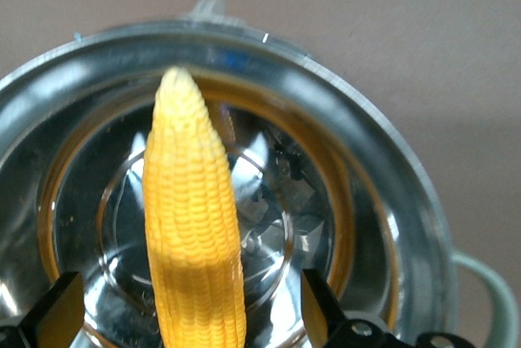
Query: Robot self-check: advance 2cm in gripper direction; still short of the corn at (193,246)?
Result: No.
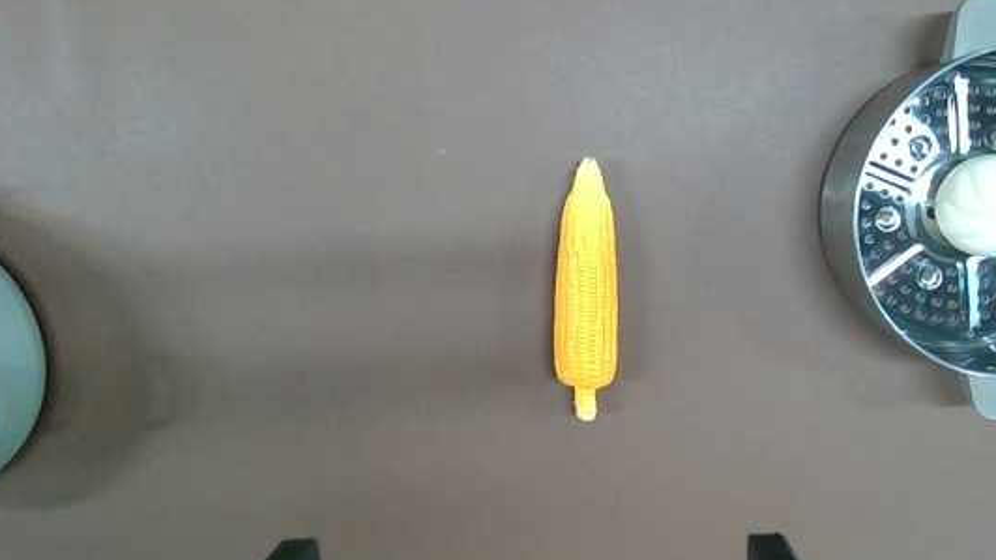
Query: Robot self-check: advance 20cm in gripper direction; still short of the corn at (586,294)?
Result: Yes.
